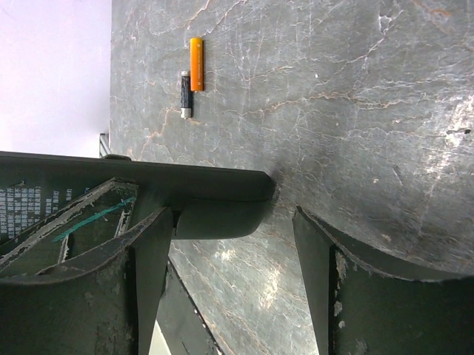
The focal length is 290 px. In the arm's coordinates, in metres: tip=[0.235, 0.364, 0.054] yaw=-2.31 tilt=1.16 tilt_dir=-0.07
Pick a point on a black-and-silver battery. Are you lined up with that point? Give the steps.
Black-and-silver battery: at (187, 94)
Where the gripper would land if lowered straight down: (293, 203)
Offset right in the image ~ -0.123 m
Offset up in the image ~ 0.085 m
Image right, in the arm's axes = (cos(yaw), sin(yaw)) = (cos(-2.31), sin(-2.31)) = (-0.674, -0.739)
Image up, in the arm's axes = (-sin(yaw), cos(yaw)) = (0.739, -0.674)
Move = offset right * image right + offset up * image up = -0.123 * (-0.674, -0.739) + 0.085 * (0.739, -0.674) = (0.146, 0.034) m
Goal = tip + move = (0.235, 0.364) + (0.146, 0.034) = (0.381, 0.398) m
Distance to move = sqrt(0.146**2 + 0.034**2) = 0.150 m
Lined up (within 0.02 m)? 0.150 >= 0.02, so no
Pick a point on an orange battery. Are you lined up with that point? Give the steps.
Orange battery: at (196, 48)
Where the gripper would land if lowered straight down: (293, 203)
Offset right in the image ~ -0.098 m
Offset up in the image ~ 0.118 m
Image right, in the arm's axes = (cos(yaw), sin(yaw)) = (cos(-2.31), sin(-2.31)) = (-0.674, -0.739)
Image up, in the arm's axes = (-sin(yaw), cos(yaw)) = (0.739, -0.674)
Move = offset right * image right + offset up * image up = -0.098 * (-0.674, -0.739) + 0.118 * (0.739, -0.674) = (0.153, -0.007) m
Goal = tip + move = (0.235, 0.364) + (0.153, -0.007) = (0.388, 0.357) m
Distance to move = sqrt(0.153**2 + (-0.007)**2) = 0.153 m
Lined up (within 0.02 m)? 0.153 >= 0.02, so no
